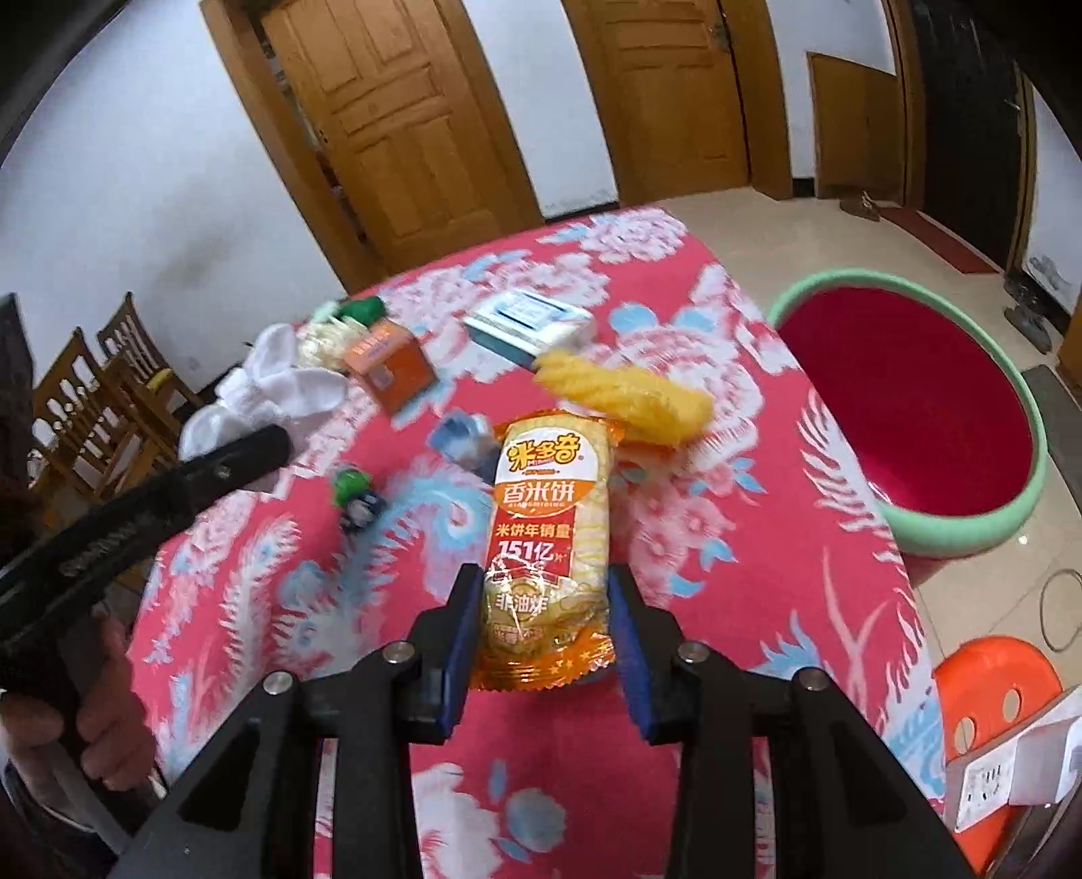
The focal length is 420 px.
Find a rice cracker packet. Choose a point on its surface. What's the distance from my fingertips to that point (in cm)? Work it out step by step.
Where the fingertips would meet: at (546, 584), depth ≈ 12.9 cm
Rice cracker packet: at (546, 606), depth ≈ 10.3 cm
Ahead = object depth - fingertip depth = 10.3 - 12.9 = -2.6 cm
Right of the fingertips ≈ 0.0 cm
Down from the fingertips ≈ -0.1 cm
Distance = √(ahead² + right² + down²) = √((-2.6)² + 0.0² + (-0.1)²) = 2.6 cm
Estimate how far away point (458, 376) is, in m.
0.28
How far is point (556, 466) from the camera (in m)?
0.13
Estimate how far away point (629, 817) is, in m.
0.10
